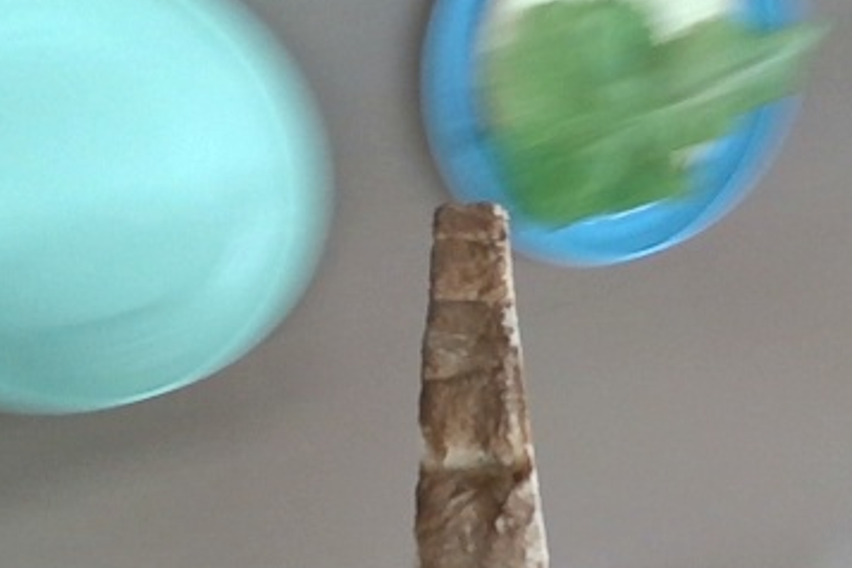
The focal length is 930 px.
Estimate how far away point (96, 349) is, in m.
0.430
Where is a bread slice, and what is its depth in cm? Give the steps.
Position in the image: (483, 550)
Edge pixels: (419, 491), (538, 487)
Span in pixels = √((538 − 419)² + (491 − 487)²) = 119 px
Real span ≈ 1.8 cm
Depth = focal length × real span / span in pixels = 930 × 1.8 / 119 = 14.1 cm
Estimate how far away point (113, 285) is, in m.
0.424
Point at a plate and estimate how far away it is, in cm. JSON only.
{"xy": [63, 175], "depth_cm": 39.6}
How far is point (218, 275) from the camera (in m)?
0.441
